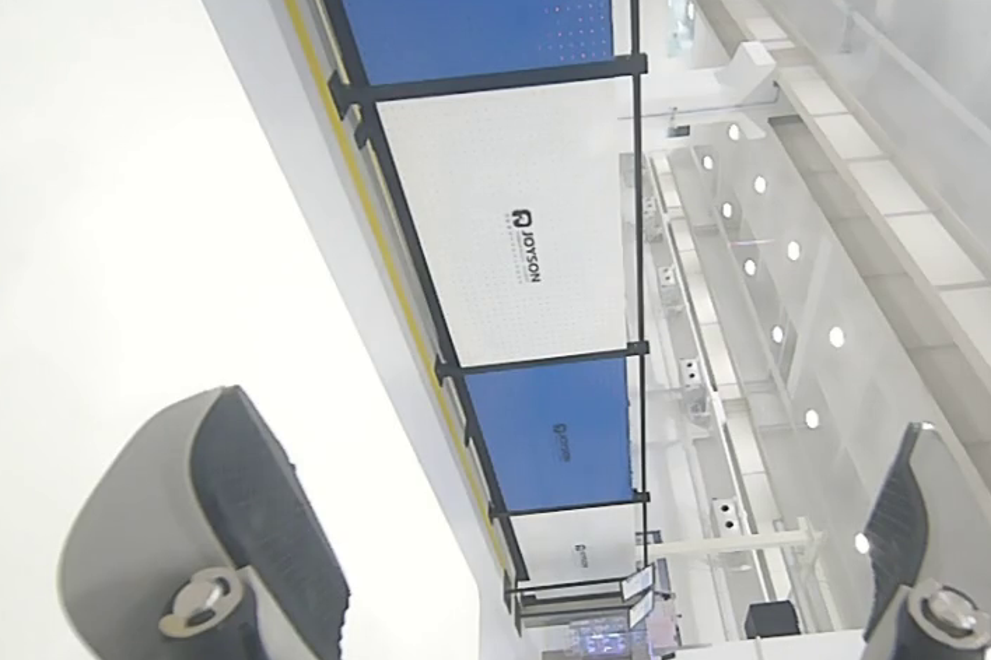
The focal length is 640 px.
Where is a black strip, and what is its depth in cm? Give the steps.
Pixel: (423, 88)
Endpoints: (351, 97), (647, 62)
Size in the image = sqrt((647 - 351)^2 + (97 - 62)^2) = 298 px
Actual size: about 99.2 cm
Distance = focal length * actual size / size in the image = 640 * 99.2 / 298 = 213.0 cm
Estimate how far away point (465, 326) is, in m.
2.664
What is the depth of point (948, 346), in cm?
409.7
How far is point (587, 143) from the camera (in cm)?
217.7
